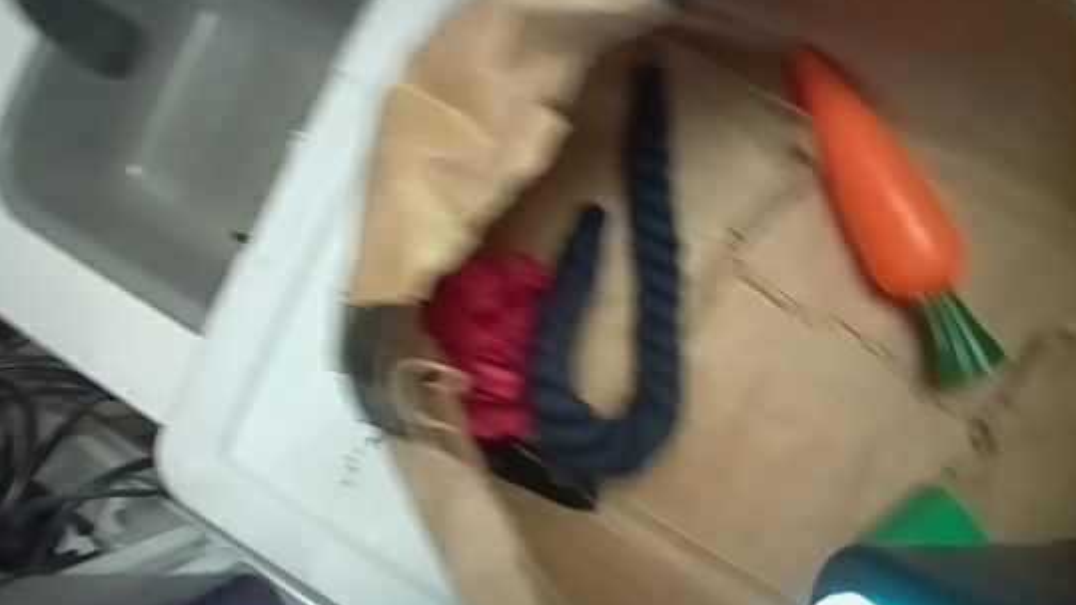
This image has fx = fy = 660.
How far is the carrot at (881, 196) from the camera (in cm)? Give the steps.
Physical size ≈ 12.4 cm
Opposite edges: (798, 47), (979, 373)
Apparent size = √((979 − 798)² + (373 − 47)²) = 373 px
Depth = focal length × physical size ÷ apparent size = 660 × 12.4 ÷ 373 = 21.9 cm
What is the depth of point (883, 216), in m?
0.208
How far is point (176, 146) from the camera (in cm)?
35.9
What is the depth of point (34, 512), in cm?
27.7
